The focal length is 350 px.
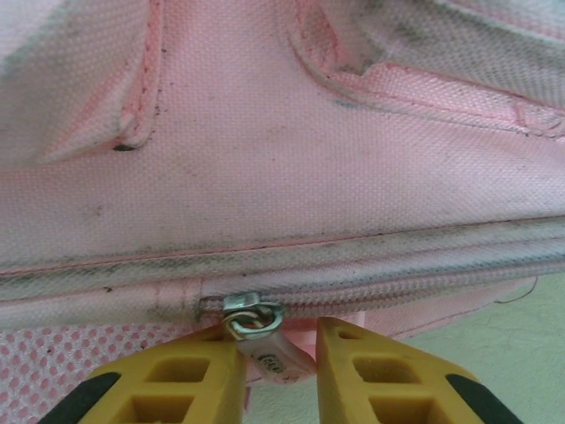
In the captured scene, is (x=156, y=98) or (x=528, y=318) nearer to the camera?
(x=156, y=98)

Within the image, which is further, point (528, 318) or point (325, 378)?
point (528, 318)

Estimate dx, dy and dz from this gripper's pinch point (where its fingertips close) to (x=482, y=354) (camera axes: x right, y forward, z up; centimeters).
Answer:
(8.8, 6.0, -2.9)

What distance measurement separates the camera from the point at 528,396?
0.154m

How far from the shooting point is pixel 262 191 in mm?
78

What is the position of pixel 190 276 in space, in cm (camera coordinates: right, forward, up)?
(-2.1, 7.7, -1.5)

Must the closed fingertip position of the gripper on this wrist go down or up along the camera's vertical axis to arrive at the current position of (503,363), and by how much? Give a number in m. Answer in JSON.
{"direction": "down", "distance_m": 0.034}

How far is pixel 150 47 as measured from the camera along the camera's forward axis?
67 mm

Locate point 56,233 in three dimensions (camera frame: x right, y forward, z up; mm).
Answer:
(-50, 74, -5)

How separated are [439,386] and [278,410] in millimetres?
84

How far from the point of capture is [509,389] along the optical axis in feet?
0.500

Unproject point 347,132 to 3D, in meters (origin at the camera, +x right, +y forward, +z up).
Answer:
(0.014, 0.079, 0.018)

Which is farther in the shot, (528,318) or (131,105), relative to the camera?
(528,318)

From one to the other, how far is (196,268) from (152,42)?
48 millimetres

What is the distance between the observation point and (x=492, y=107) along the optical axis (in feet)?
0.268

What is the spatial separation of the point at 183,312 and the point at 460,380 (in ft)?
0.188

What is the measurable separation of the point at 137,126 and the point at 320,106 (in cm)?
3.9

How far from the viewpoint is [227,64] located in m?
0.073

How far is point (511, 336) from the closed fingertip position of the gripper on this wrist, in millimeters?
126

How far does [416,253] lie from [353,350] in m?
0.027

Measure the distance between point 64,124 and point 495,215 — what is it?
0.099m

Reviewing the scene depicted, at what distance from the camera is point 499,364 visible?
154 mm

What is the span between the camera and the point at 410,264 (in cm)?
8.2

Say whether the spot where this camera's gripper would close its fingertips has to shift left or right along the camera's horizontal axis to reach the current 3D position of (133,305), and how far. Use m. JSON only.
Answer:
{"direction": "left", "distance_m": 0.034}

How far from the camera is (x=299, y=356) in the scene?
0.278 feet

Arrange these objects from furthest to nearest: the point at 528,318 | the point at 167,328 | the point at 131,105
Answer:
the point at 528,318 > the point at 167,328 > the point at 131,105

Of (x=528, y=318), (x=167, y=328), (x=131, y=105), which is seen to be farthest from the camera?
(x=528, y=318)
